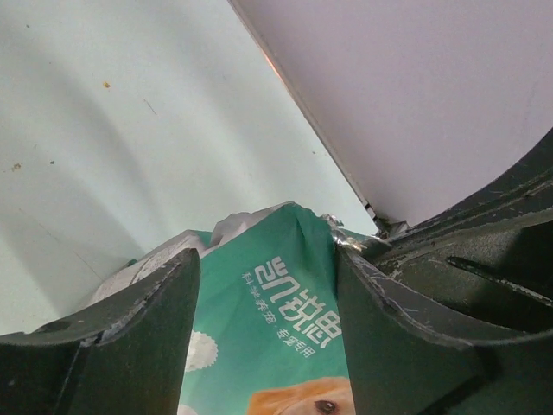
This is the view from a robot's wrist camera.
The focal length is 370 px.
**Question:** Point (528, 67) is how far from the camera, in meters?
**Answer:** approx. 0.497 m

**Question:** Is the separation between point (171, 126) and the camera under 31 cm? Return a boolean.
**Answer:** false

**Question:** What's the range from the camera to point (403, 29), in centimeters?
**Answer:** approx. 56.2 cm

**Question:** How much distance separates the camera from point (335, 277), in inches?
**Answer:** approx. 5.6 in

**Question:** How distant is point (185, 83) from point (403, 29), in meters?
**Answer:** approx. 0.338 m

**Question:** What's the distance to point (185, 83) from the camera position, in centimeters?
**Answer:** approx. 54.1 cm

